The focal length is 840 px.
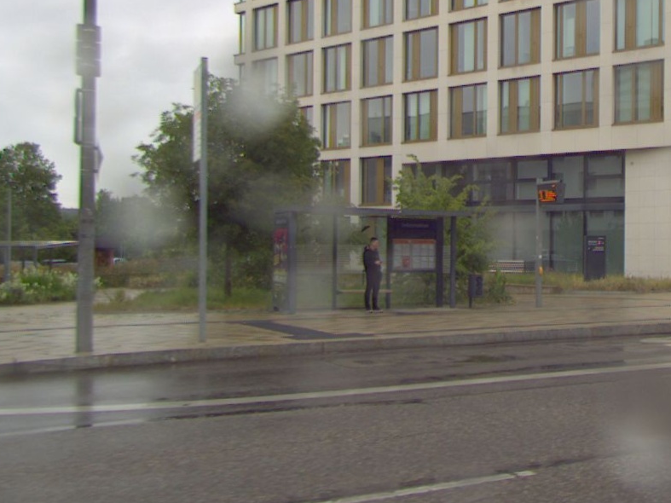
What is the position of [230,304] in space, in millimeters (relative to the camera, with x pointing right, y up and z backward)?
(-2336, -1184, -20162)

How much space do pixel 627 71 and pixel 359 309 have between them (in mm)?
22517

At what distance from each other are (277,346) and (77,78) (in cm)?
410

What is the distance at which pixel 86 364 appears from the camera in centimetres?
1077

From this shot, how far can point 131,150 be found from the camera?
913 inches

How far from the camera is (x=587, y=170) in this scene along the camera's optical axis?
39.1 m

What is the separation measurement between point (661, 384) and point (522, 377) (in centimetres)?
148

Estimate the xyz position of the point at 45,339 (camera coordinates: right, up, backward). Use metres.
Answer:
(-3.72, -1.10, -11.87)

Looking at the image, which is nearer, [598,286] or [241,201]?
[241,201]

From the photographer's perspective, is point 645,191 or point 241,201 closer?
point 241,201

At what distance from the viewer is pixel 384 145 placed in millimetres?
47281

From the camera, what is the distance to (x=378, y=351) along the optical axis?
12050mm

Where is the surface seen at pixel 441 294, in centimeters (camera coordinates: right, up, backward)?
(299, -117, -2353)

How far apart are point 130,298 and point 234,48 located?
3778cm

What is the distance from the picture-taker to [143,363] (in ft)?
35.8

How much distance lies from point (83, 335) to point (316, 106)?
41.1m

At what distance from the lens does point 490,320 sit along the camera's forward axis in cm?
1319

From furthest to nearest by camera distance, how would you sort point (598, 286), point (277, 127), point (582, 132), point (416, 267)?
point (582, 132) → point (598, 286) → point (416, 267) → point (277, 127)

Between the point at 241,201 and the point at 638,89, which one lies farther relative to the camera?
the point at 638,89

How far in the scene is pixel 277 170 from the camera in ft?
76.4

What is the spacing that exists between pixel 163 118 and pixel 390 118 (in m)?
24.6

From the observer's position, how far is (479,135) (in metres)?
42.5

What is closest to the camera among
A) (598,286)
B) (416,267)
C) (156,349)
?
(156,349)
